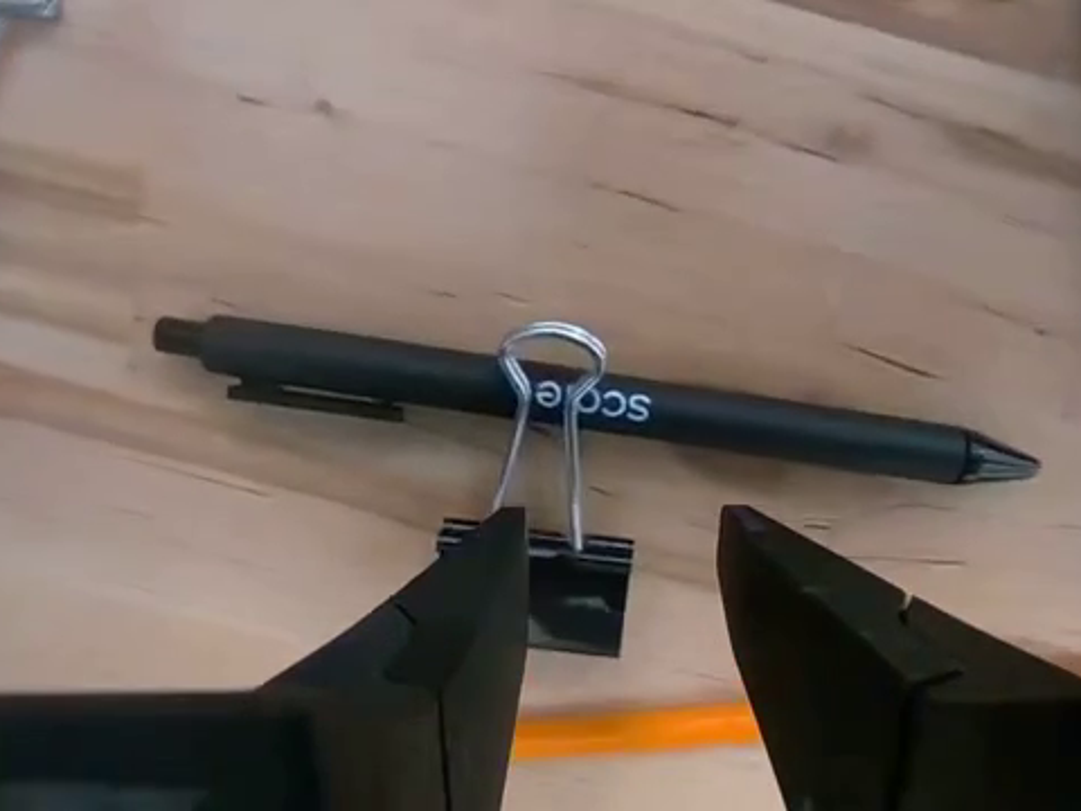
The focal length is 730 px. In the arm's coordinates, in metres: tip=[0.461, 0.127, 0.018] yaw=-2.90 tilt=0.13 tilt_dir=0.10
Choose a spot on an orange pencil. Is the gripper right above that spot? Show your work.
Orange pencil: at (719, 724)
Spot straight below the gripper: (640, 481)
Error right in the image ≈ 0.017 m
Error up in the image ≈ -0.049 m
Image right, in the arm's axes = (cos(yaw), sin(yaw)) = (cos(-2.90), sin(-2.90)) = (-0.971, -0.239)
Image up, in the arm's axes = (-sin(yaw), cos(yaw)) = (0.239, -0.971)
Move = error right × image right + error up × image up = 0.017 × (-0.971, -0.239) + (-0.049) × (0.239, -0.971) = (-0.028, 0.044) m
New position = tip + move = (0.461, 0.127) + (-0.028, 0.044) = (0.433, 0.171) m
Distance to move = √((-0.028)² + 0.044²) = 0.052 m
Lined up (within 0.02 m)? 0.052 ≥ 0.02, so no
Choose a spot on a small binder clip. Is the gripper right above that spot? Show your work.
Small binder clip: at (579, 571)
Spot straight below the gripper: (640, 481)
Error right in the image ≈ -0.010 m
Error up in the image ≈ -0.013 m
Image right, in the arm's axes = (cos(yaw), sin(yaw)) = (cos(-2.90), sin(-2.90)) = (-0.971, -0.239)
Image up, in the arm's axes = (-sin(yaw), cos(yaw)) = (0.239, -0.971)
Move = error right × image right + error up × image up = -0.010 × (-0.971, -0.239) + (-0.013) × (0.239, -0.971) = (0.007, 0.015) m
New position = tip + move = (0.461, 0.127) + (0.007, 0.015) = (0.468, 0.142) m
Distance to move = √(0.007² + 0.015²) = 0.017 m
Lined up (within 0.02 m)? 0.017 < 0.02, so yes
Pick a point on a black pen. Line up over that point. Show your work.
Black pen: at (318, 370)
Spot straight below the gripper: (640, 481)
Error right in the image ≈ -0.053 m
Error up in the image ≈ 0.020 m
Image right, in the arm's axes = (cos(yaw), sin(yaw)) = (cos(-2.90), sin(-2.90)) = (-0.971, -0.239)
Image up, in the arm's axes = (-sin(yaw), cos(yaw)) = (0.239, -0.971)
Move = error right × image right + error up × image up = -0.053 × (-0.971, -0.239) + 0.020 × (0.239, -0.971) = (0.056, -0.007) m
New position = tip + move = (0.461, 0.127) + (0.056, -0.007) = (0.517, 0.120) m
Distance to move = √(0.056² + (-0.007)²) = 0.056 m
Lined up already (within 0.02 m)? 0.056 ≥ 0.02, so no
